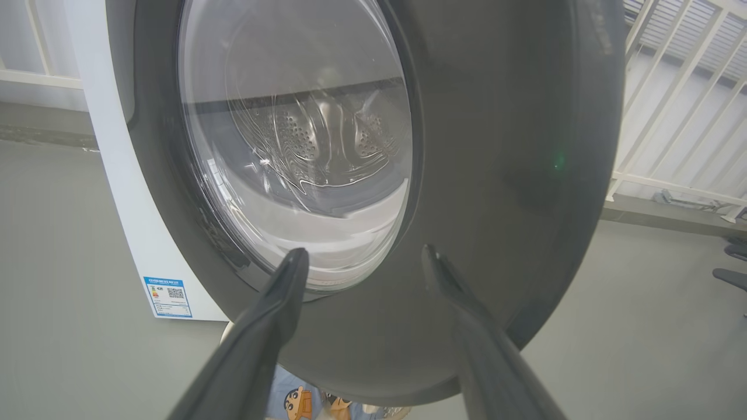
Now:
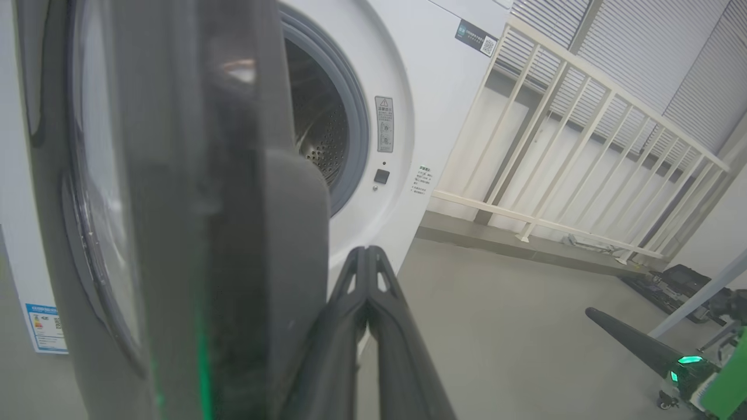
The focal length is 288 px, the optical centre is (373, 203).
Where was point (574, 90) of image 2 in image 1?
[672, 15]
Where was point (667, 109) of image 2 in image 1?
out of view
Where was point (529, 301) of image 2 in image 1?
[614, 265]
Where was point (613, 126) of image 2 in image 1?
[723, 56]
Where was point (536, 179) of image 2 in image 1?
[623, 127]
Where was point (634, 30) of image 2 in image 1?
out of view
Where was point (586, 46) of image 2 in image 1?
out of view
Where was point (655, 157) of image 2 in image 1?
out of view
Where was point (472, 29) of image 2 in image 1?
out of view
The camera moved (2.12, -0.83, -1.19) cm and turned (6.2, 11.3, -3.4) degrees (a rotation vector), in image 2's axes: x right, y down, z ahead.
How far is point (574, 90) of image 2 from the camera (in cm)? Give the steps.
Same point in image 1: (672, 15)
Lens distortion: too large to triangulate
Depth ≈ 130.6 cm
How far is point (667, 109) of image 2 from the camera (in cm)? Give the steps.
Same point in image 1: out of view, so can't triangulate
Depth ≈ 145.8 cm
